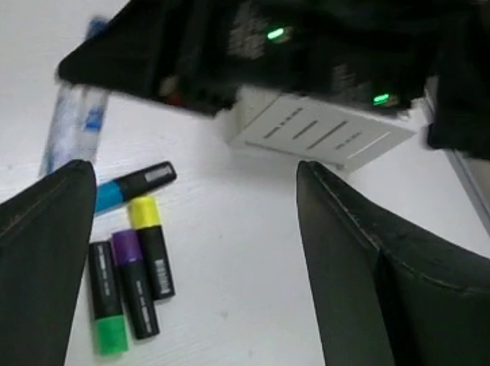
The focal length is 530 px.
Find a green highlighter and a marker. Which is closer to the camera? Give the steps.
Green highlighter: at (110, 327), depth ≈ 47.9 cm
Marker: at (144, 207), depth ≈ 55.1 cm
Depths: 47.9 < 55.1
Answer: green highlighter
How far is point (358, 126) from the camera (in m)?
0.602
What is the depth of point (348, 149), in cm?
65.1
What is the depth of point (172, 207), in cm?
58.1
